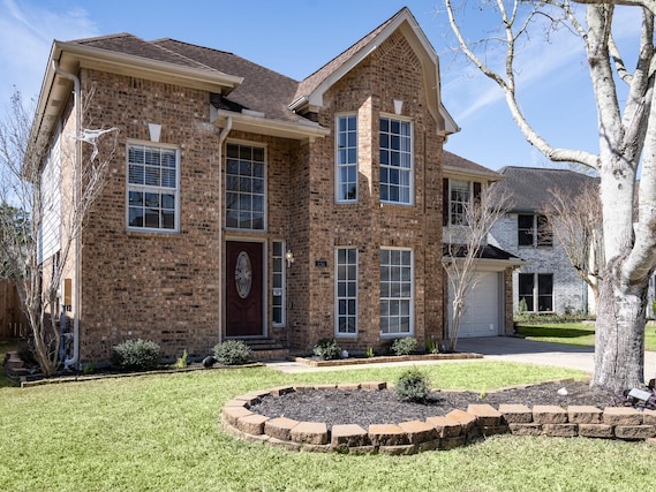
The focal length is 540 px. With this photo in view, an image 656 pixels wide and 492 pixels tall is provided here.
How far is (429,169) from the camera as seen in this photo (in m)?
14.2

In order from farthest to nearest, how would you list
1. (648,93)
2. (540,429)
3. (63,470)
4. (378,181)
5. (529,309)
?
(529,309) > (378,181) > (648,93) > (540,429) > (63,470)

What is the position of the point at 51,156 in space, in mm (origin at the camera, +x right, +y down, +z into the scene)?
(-7192, -2339, 14321)

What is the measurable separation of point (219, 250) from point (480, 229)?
22.1ft

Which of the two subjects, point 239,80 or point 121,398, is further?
point 239,80

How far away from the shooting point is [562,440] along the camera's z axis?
17.8 feet

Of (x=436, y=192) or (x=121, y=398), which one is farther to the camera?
(x=436, y=192)

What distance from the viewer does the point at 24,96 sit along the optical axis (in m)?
10.6

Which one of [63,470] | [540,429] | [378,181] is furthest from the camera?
[378,181]

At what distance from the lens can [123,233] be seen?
10905mm

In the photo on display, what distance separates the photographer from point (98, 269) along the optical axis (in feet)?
34.8

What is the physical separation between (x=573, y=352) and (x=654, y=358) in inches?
77.6

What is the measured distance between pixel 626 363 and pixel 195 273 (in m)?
8.21

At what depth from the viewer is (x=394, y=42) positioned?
44.7 ft

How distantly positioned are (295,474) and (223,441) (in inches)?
46.9

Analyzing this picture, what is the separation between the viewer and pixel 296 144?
1346cm

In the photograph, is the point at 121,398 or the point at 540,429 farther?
the point at 121,398

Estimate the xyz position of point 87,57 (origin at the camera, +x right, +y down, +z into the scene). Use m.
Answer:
(-4.53, -3.56, 10.35)

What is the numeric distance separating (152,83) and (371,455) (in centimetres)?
921

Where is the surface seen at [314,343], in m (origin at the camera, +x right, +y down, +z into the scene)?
(-0.32, 2.26, 12.59)

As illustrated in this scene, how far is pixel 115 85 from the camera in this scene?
35.9ft

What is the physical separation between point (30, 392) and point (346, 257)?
7.16 meters

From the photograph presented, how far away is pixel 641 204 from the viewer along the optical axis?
631 cm
